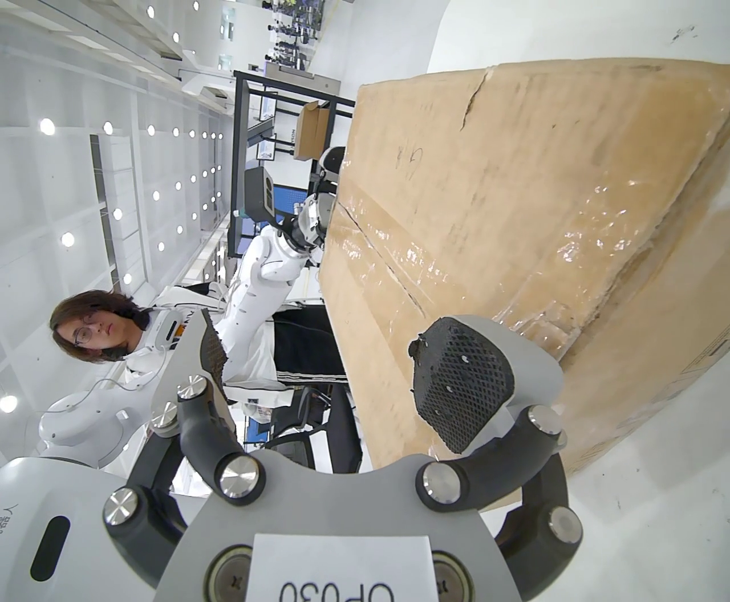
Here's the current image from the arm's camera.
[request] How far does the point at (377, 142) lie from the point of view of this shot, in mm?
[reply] 219 mm
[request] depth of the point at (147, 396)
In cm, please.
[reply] 54.5 cm
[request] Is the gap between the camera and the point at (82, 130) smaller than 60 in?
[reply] no
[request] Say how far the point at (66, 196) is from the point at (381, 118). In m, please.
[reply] 3.894 m
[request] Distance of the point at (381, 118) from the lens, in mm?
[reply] 214 mm
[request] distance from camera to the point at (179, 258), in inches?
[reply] 185.8 in
